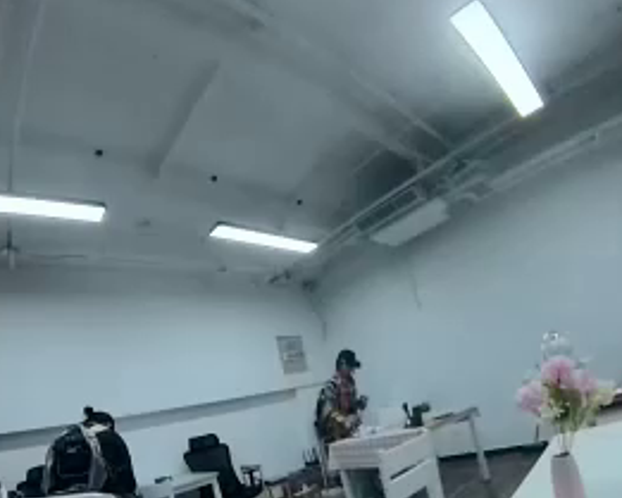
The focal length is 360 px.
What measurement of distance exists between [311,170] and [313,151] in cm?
28.2

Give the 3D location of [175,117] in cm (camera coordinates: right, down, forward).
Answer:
(-114.2, -110.8, 305.6)

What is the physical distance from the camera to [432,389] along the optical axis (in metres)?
4.02

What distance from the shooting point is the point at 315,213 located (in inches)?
182.52

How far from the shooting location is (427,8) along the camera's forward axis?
2556 mm

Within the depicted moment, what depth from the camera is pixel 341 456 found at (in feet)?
8.80

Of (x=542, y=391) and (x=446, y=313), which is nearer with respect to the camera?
(x=542, y=391)

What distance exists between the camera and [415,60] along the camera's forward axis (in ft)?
9.76

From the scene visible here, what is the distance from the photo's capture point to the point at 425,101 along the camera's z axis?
3.37m

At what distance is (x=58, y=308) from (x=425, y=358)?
4.31 m

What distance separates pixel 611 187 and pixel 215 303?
4887 mm

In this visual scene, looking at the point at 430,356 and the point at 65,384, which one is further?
the point at 430,356

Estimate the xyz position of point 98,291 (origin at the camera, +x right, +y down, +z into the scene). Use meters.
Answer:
(-2.452, 0.398, 4.009)

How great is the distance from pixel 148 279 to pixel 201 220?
100.5 cm

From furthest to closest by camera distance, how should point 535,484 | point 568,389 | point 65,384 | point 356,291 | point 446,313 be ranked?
point 356,291 > point 446,313 > point 65,384 > point 535,484 > point 568,389

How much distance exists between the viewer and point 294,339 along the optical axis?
529.7 cm

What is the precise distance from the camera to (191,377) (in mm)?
4155

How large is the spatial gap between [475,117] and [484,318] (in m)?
2.24

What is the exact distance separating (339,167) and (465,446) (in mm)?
3557

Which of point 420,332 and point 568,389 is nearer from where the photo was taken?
point 568,389

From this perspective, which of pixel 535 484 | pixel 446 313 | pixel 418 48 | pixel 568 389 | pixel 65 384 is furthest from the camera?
pixel 446 313

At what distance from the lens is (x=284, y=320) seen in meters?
5.35

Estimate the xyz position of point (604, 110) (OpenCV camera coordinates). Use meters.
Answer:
(2.853, -1.599, 2.923)
